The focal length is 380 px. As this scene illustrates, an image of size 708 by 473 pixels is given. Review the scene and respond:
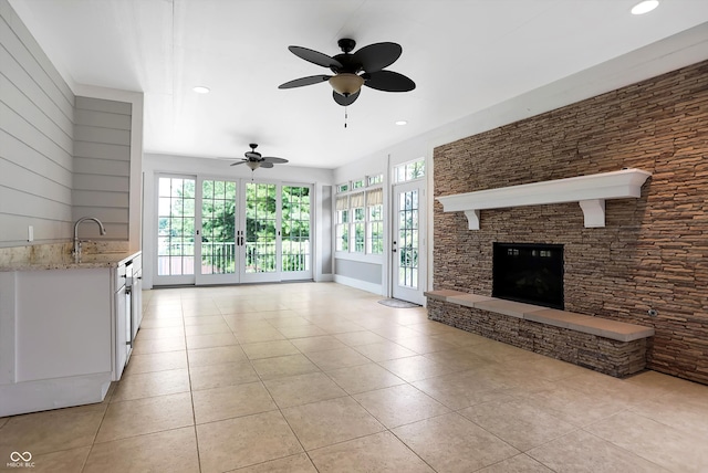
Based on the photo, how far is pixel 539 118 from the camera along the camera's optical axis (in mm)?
4324

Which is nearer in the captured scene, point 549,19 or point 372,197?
point 549,19

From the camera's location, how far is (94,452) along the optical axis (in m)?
2.02

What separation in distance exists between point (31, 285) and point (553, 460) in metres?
3.31

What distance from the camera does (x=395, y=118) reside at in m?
5.42

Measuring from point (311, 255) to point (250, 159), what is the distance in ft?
11.4

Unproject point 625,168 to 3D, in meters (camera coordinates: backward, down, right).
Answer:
(-3.50, -0.63, 2.51)

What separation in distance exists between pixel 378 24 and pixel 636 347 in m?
3.47

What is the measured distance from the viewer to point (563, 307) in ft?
13.3

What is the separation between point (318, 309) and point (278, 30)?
3.98 metres

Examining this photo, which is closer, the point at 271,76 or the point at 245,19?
the point at 245,19

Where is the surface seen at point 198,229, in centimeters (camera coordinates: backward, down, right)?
(-827, -16, -340)

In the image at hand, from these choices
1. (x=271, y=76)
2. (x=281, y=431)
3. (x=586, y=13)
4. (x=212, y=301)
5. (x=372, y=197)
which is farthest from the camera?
(x=372, y=197)

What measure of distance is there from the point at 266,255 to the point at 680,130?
25.2ft

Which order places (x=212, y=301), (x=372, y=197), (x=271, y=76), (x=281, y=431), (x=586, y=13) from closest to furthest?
1. (x=281, y=431)
2. (x=586, y=13)
3. (x=271, y=76)
4. (x=212, y=301)
5. (x=372, y=197)

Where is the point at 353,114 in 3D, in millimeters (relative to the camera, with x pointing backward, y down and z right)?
(-5238, -1693, -8)

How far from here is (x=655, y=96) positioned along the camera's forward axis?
3.33m

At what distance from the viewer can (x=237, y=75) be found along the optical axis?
3.96 meters

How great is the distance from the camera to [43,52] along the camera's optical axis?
133 inches

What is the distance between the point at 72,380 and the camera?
2.58m

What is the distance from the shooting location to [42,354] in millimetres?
2492

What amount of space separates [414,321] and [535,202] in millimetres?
2216

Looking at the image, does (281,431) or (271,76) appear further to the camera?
(271,76)
